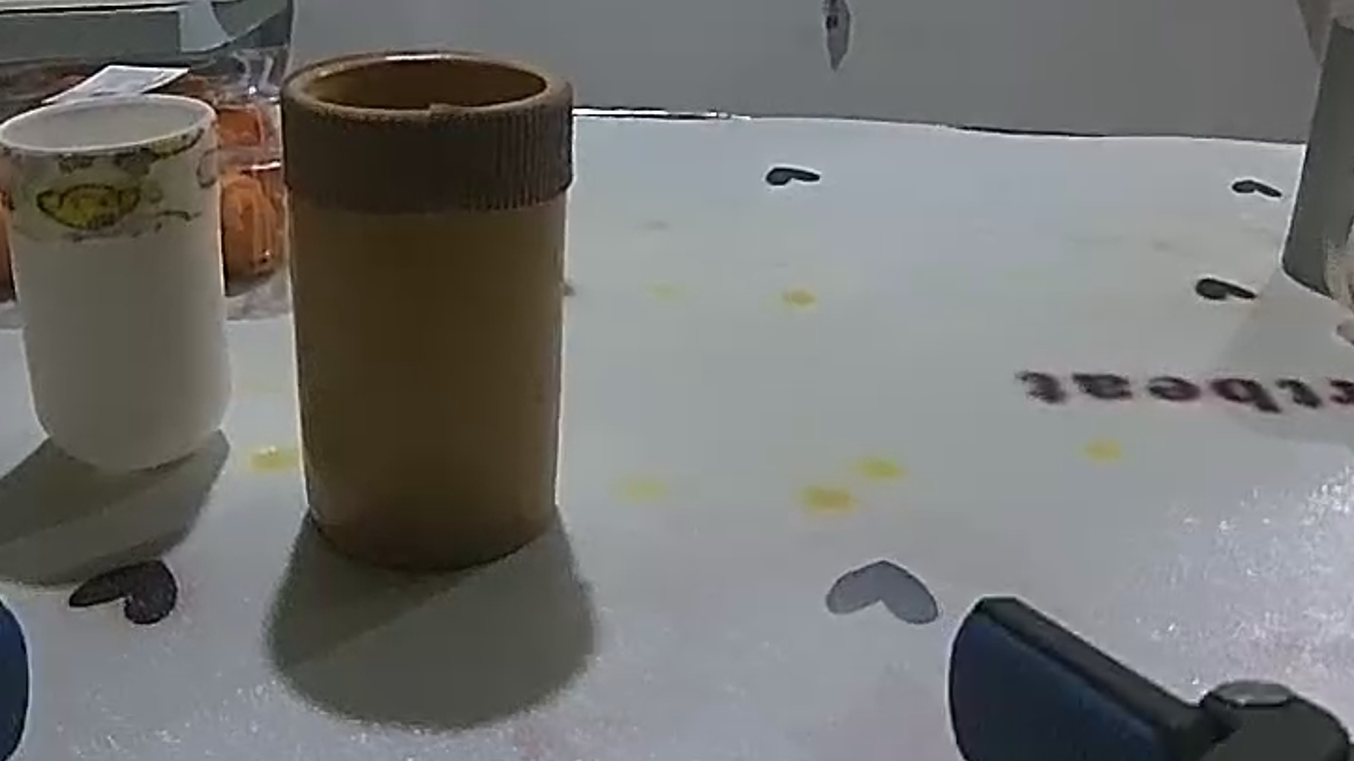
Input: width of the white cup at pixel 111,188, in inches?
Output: ~2.3 in.
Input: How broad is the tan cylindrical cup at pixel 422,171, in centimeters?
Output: ~6.7 cm.
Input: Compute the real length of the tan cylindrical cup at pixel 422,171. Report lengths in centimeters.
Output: ~13.6 cm.
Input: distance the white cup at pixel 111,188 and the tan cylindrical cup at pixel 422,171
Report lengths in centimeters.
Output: ~9.6 cm.
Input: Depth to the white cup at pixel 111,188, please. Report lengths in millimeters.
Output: ~366 mm.
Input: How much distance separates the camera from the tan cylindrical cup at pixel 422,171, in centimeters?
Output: ~32.2 cm.
